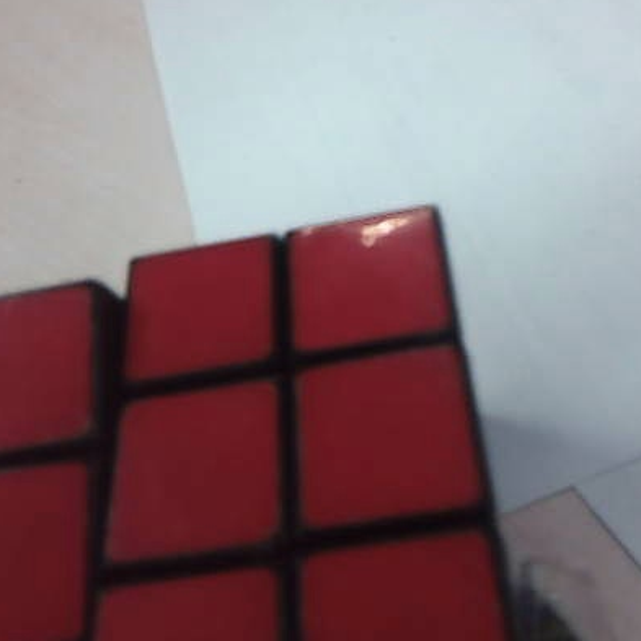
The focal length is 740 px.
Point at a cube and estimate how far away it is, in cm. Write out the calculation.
Pixel: (403, 617)
Edges: (302, 625), (504, 619)
Size in pixels = √((504 - 302)² + (625 - 619)²) = 202 px
Actual size ≈ 1.8 cm
Depth = focal length · actual size / size in pixels = 740 · 1.8 / 202 = 6.6 cm
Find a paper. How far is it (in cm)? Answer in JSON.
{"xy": [628, 111], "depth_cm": 15.8}
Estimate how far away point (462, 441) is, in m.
0.07
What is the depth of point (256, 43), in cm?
21.5
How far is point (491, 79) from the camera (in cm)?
17.6
